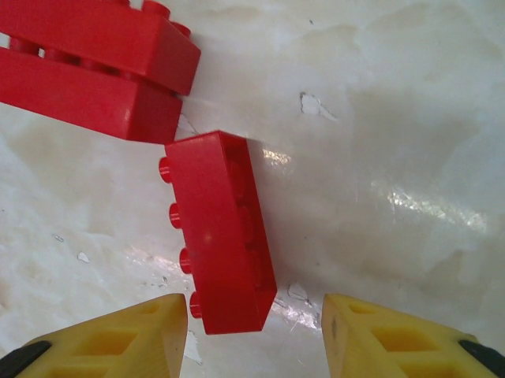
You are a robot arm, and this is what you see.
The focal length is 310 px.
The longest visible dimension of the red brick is 64 mm.
